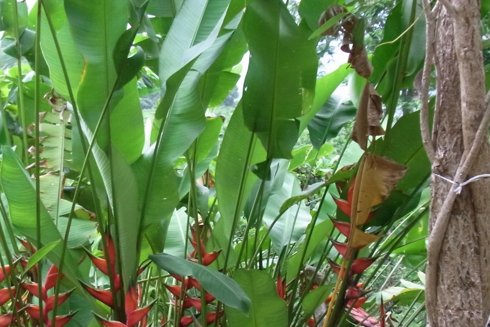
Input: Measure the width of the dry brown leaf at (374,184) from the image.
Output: Just about 10.7 cm.
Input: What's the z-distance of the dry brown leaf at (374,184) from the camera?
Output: 216.3 cm, roughly.
